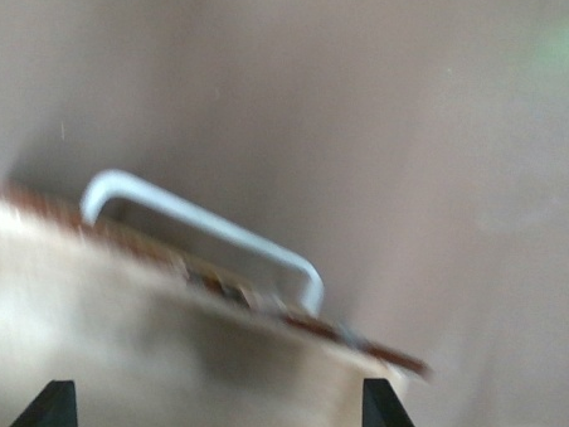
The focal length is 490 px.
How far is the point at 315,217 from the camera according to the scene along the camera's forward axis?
51.2cm

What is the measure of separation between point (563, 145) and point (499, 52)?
16.2 cm

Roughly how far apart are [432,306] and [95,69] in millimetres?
443

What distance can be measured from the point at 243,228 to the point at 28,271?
0.214 m

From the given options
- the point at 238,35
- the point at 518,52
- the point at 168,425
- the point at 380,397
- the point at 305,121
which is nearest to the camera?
the point at 380,397

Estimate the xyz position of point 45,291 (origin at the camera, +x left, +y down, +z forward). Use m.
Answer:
(0.157, 0.051, 0.310)

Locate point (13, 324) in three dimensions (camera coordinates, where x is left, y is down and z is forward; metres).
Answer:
(0.174, 0.071, 0.300)

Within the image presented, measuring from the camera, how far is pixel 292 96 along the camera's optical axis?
498mm

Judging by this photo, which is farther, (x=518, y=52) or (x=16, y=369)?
(x=518, y=52)

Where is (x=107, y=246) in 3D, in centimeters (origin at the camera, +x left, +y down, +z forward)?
(10.5, 1.9, 28.3)

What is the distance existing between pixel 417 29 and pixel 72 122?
1.287 ft

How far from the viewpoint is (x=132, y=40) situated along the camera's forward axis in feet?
1.403

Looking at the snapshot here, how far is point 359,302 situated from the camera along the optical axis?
53.7cm

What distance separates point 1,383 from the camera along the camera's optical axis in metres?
0.295

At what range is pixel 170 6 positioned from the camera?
17.40 inches

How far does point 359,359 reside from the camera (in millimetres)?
322

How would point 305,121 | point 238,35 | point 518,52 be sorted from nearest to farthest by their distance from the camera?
point 238,35, point 305,121, point 518,52

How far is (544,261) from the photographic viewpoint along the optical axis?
66.3 cm

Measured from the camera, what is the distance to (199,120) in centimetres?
45.6

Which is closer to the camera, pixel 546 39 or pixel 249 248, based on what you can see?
pixel 249 248

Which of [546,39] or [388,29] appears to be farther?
[546,39]

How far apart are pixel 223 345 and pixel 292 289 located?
0.147 m

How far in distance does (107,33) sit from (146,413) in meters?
0.316
